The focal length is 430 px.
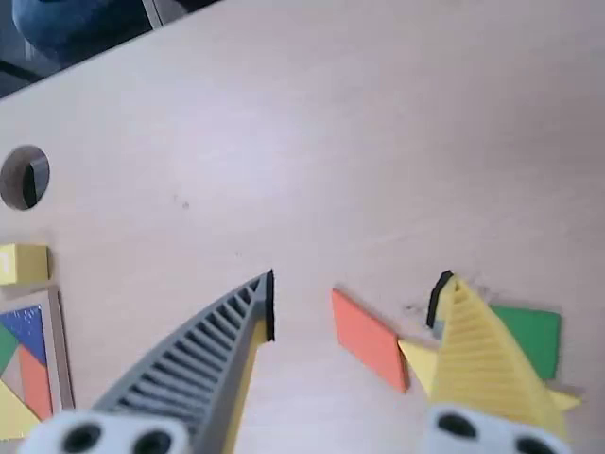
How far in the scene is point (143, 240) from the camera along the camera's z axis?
31.7 cm

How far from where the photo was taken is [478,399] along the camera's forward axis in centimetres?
8.1

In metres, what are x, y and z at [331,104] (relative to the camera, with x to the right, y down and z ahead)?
(0.025, -0.075, 0.274)

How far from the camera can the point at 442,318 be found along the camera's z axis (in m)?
0.107

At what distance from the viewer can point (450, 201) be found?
250 mm

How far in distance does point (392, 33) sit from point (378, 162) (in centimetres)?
8.0

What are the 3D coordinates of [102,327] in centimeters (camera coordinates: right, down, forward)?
(-14.3, 8.0, 32.6)

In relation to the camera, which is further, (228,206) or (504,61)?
(228,206)

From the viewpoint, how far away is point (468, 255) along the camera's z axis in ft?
0.800

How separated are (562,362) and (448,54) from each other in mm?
181

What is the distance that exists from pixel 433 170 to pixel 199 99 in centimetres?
16.8

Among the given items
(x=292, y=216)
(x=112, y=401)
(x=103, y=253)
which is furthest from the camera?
(x=103, y=253)

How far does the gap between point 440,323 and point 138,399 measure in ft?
0.233

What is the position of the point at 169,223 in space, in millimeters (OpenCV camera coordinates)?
(-88, 1, 309)

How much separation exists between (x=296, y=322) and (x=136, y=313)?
0.404ft

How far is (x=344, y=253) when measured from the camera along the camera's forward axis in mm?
268

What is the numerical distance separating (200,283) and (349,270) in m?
0.105

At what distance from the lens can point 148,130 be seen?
32.2cm

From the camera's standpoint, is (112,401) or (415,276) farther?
(415,276)

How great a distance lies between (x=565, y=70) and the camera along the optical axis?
235mm

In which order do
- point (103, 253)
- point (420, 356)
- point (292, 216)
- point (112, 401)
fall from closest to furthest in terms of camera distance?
point (112, 401)
point (420, 356)
point (292, 216)
point (103, 253)

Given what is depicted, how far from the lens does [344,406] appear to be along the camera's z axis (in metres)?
0.261
